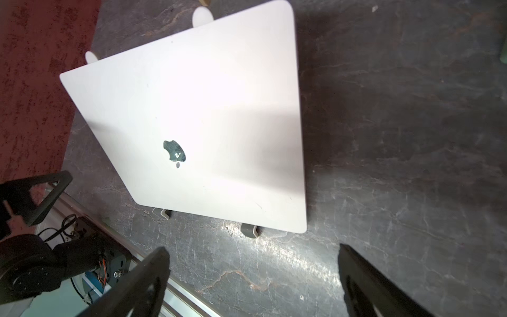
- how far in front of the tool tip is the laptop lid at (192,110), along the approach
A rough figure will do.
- Roughly 0.12 meters.
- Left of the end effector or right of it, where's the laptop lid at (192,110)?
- Left.
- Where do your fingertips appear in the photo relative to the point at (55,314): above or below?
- Above.
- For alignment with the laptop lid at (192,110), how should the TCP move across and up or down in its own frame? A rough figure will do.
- Left: 0.06 meters; up: 0.05 meters.
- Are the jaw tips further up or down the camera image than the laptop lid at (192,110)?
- Down.
